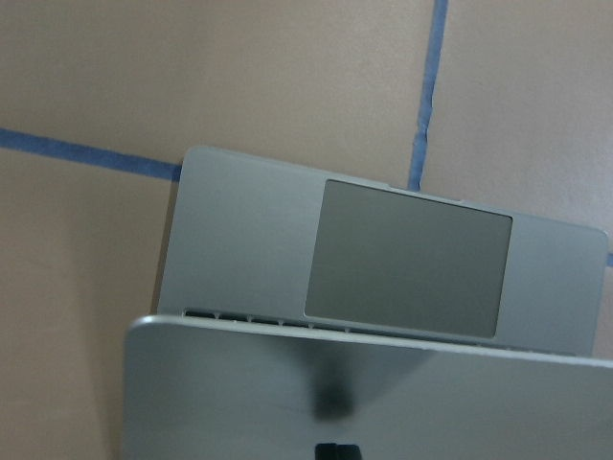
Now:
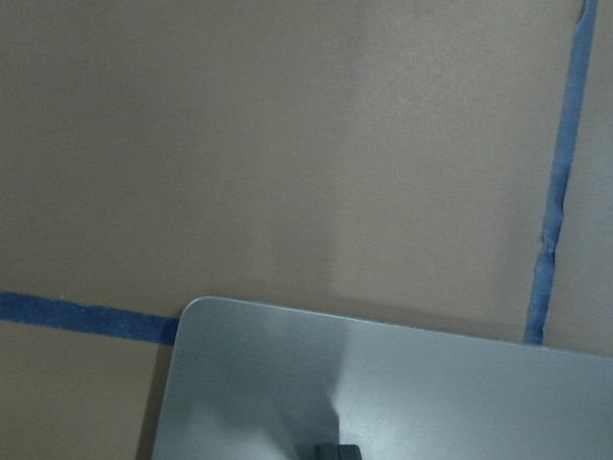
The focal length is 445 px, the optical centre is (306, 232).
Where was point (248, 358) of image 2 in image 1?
[226, 187]
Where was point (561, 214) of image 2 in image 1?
[431, 107]
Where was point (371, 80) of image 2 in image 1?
[300, 16]
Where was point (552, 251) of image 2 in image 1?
[424, 132]
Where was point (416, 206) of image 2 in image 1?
[332, 99]
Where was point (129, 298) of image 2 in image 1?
[150, 151]
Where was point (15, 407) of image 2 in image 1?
[82, 216]
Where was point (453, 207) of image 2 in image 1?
[357, 101]
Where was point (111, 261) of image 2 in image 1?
[138, 127]
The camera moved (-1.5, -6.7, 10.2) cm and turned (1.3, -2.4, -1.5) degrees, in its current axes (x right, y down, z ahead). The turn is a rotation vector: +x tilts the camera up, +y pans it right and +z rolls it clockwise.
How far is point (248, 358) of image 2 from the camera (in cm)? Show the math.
Match in image 1: (226, 187)
Lens distortion: small
With the camera's turn undone = (226, 187) rotated by (-1.3, 2.4, 1.5) degrees = (246, 196)
Parallax in y = 196 - 358 = -162 px
Pixels from centre = 196 - 232 = -36 px
Depth = (focal length · move down - pixels from centre · move ahead) / parallax = (445 · (-6.7) - (-36) · 10.2) / (-162) = (-2981.5 - (-367.2)) / (-162) = -2614.3 / (-162) = 16.1 cm
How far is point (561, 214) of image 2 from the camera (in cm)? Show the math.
Match in image 1: (431, 107)
Lens distortion: small
With the camera's turn undone = (431, 107) rotated by (-1.3, 2.4, 1.5) degrees = (454, 120)
Parallax in x = 454 - 561 = -107 px
Pixels from centre = 454 - 306 = 148 px
Depth = (focal length · move right - pixels from centre · move ahead) / parallax = (445 · (-1.5) - 148 · 10.2) / (-107) = (-667.5 - 1509.6) / (-107) = -2177.1 / (-107) = 20.3 cm
